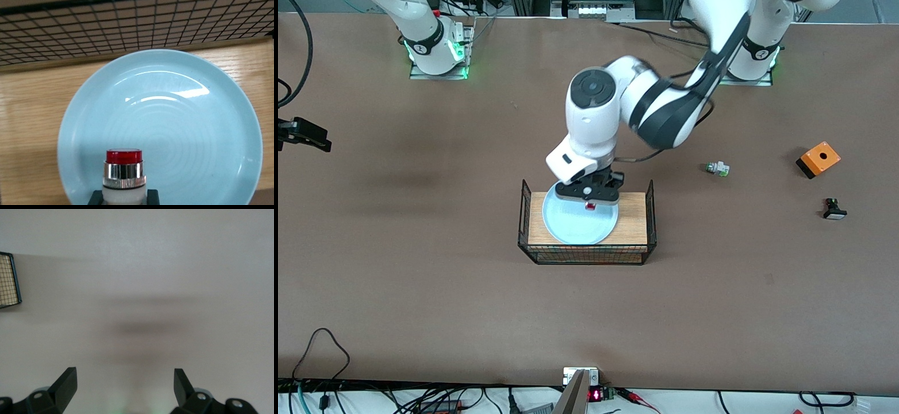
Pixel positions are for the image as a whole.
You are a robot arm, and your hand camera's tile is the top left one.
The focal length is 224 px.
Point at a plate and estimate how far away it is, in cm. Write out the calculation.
Location: (184, 145)
Opposite edges: (61, 122), (262, 149)
Apparent size = √((262 - 61)² + (149 - 122)²) = 203 px
Actual size ≈ 19.5 cm
Distance from the camera = focal length · actual size / apparent size = 224 · 19.5 / 203 = 21.5 cm
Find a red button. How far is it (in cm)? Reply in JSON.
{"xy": [124, 171], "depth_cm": 13.7}
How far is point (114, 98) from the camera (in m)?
0.228
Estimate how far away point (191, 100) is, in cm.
22.9
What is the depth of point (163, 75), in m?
0.228
